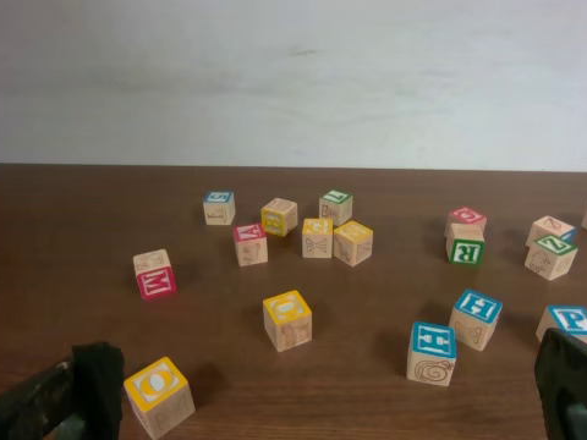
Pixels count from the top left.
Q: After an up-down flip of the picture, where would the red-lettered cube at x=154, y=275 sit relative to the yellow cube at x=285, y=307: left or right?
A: left
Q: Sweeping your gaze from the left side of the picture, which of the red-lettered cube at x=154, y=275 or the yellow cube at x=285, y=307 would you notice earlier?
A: the red-lettered cube
